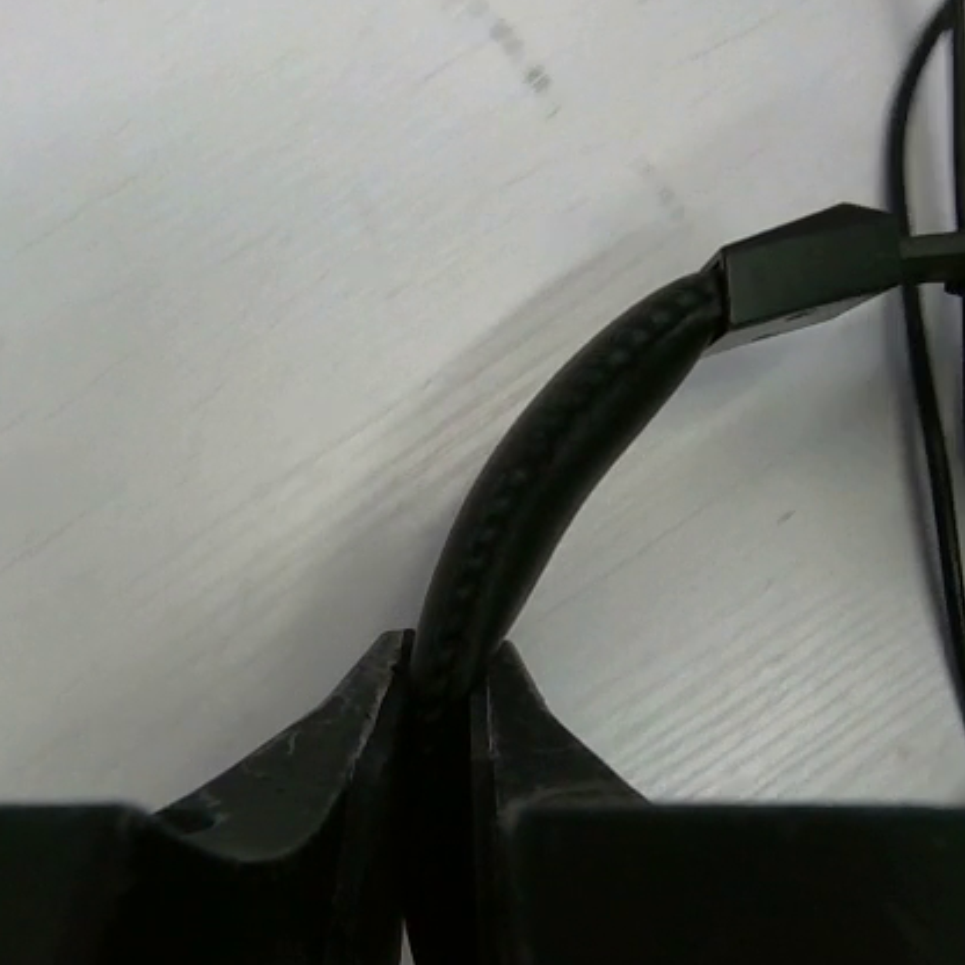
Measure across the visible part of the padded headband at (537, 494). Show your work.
Actual span ~ 6.4 cm
Edges: (411, 676), (691, 274)
Apparent span = sqrt((691 - 411)**2 + (676 - 274)**2) = 490 px
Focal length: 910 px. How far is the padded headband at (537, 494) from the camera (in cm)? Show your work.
Distance = focal length * actual span / apparent span = 910 * 6.4 / 490 = 11.9 cm
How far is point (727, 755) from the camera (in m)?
0.15
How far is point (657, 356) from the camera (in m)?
0.12
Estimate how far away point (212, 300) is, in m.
0.15
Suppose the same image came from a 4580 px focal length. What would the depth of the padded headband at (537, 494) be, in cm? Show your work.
Distance = focal length * actual span / apparent span = 4580 * 6.4 / 490 = 59.8 cm
